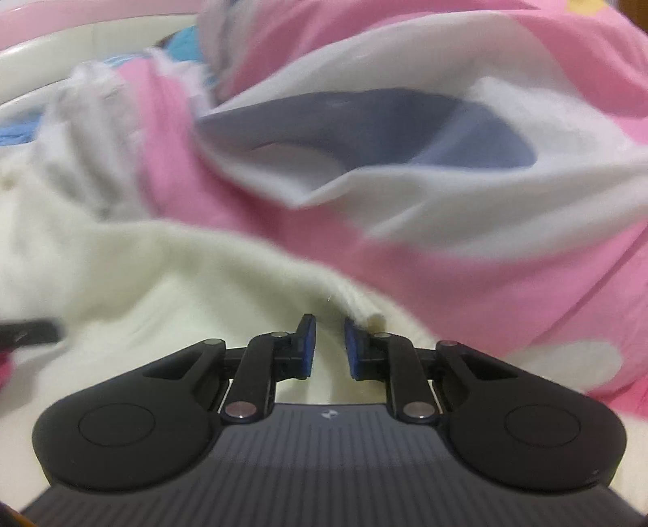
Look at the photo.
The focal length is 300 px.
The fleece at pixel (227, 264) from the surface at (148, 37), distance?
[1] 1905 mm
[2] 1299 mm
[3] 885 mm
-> 2
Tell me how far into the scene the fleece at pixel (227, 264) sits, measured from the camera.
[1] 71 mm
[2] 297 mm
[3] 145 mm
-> 3
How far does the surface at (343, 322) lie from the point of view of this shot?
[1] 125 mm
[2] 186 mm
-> 1
